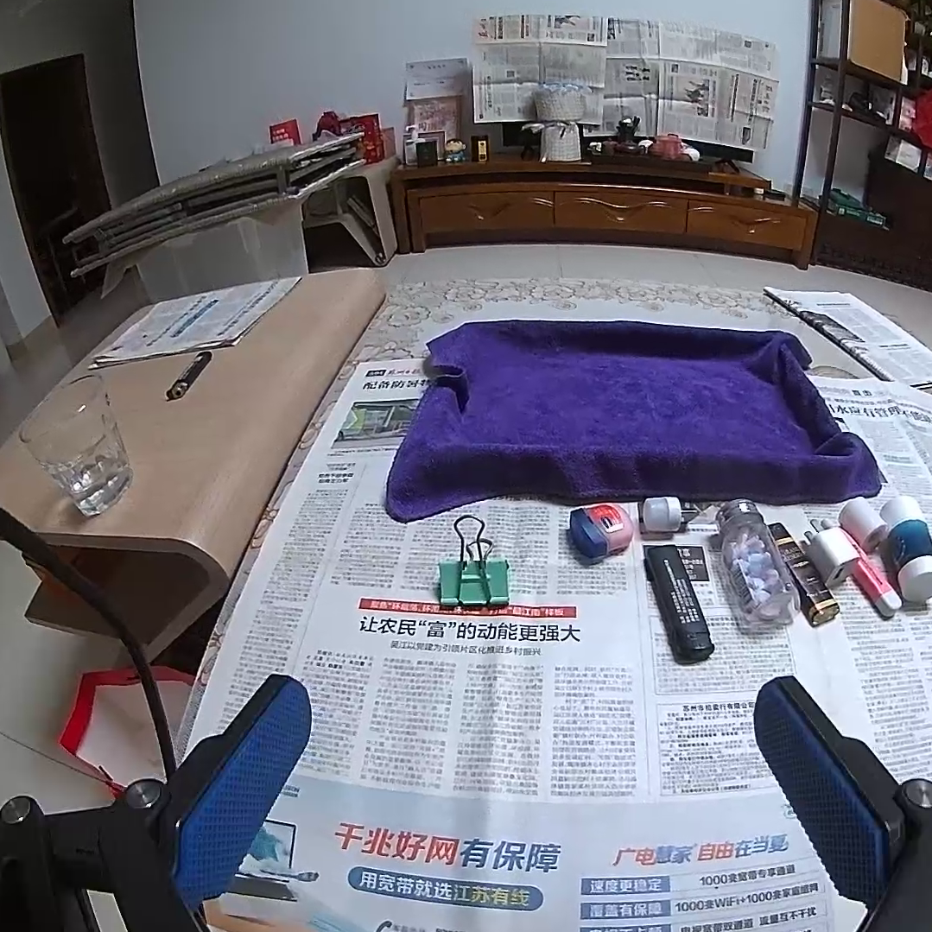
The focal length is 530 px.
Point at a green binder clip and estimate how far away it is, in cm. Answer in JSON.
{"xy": [467, 581], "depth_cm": 32.0}
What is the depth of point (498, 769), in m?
0.251
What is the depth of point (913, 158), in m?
1.558
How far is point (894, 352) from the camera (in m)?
0.570
